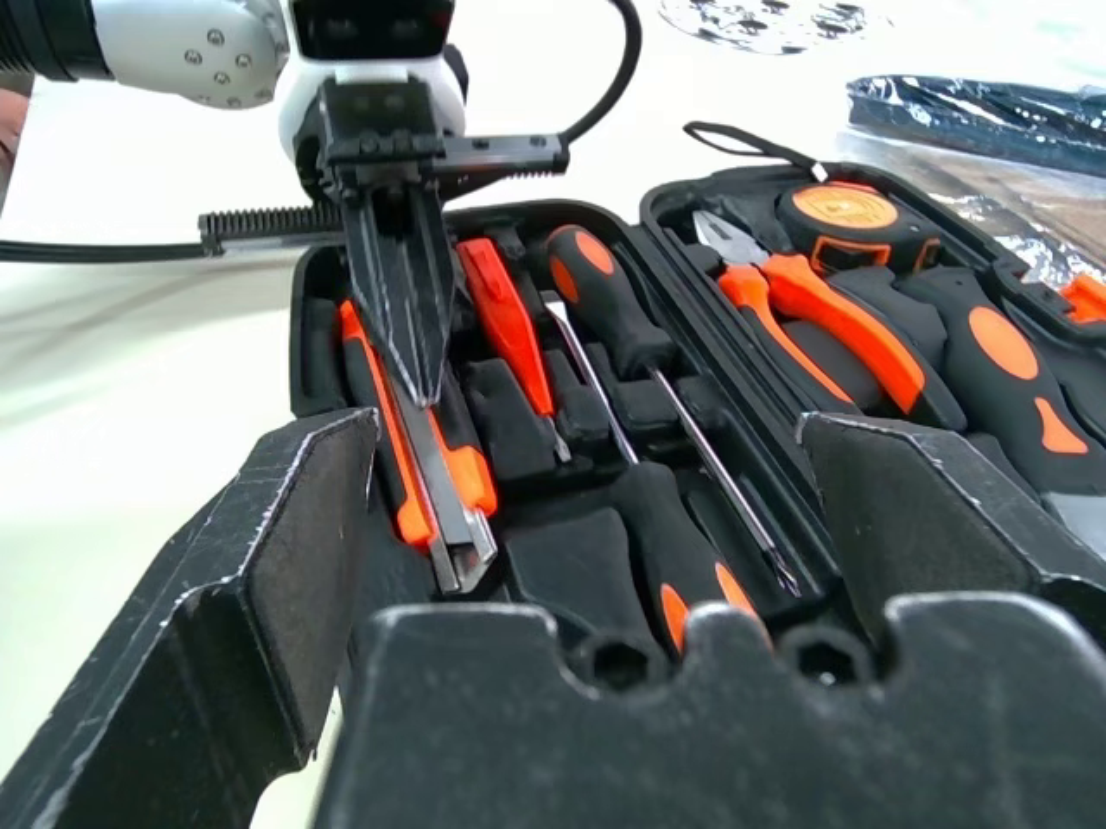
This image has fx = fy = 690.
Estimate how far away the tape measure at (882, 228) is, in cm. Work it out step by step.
True size ≈ 6.6 cm
Endpoints: (785, 228), (937, 228)
Apparent size = 937 - 785 = 152 px
Depth = focal length × true size / apparent size = 690 × 6.6 / 152 = 30.0 cm
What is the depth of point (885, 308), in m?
0.268
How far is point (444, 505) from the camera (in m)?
0.197
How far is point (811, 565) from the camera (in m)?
0.194
